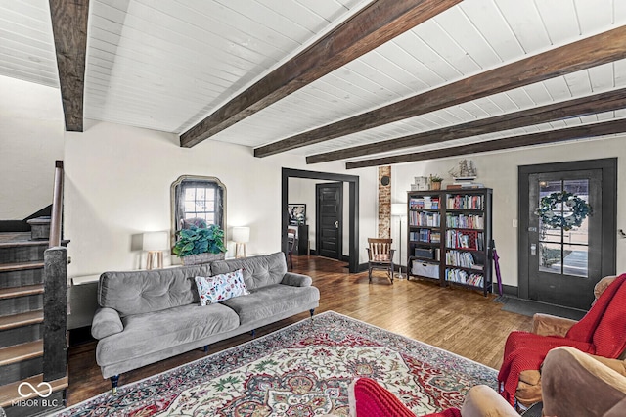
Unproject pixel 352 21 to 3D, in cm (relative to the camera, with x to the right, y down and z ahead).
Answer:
(20, -96, 154)

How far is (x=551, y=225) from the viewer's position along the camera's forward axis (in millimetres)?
4574

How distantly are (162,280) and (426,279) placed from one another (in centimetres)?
478

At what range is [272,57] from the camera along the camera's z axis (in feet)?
6.60

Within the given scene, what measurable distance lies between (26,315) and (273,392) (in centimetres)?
212

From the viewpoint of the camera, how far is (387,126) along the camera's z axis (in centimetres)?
371

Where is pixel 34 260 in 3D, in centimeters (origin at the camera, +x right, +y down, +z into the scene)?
(-262, 49, 281)

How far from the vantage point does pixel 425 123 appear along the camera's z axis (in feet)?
11.6

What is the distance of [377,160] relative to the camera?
19.2ft

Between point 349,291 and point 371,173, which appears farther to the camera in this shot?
point 371,173

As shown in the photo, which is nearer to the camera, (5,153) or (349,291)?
(5,153)

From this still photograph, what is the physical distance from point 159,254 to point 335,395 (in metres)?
2.76

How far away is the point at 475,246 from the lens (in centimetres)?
515

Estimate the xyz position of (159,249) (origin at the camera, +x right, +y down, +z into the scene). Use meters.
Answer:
(-1.89, 0.50, 3.69)

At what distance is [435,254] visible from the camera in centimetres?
574

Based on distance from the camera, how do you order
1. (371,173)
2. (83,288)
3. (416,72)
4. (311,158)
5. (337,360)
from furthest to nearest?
(371,173) > (311,158) > (83,288) > (337,360) > (416,72)

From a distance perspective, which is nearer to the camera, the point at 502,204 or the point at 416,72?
the point at 416,72

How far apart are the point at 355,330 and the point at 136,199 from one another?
3.17 metres

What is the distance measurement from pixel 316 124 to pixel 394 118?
3.61ft

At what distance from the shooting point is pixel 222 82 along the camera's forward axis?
2441mm

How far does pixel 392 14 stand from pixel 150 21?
1296mm

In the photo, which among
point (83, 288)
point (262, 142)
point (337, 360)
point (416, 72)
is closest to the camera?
point (416, 72)

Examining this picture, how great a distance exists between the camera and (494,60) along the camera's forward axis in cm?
201
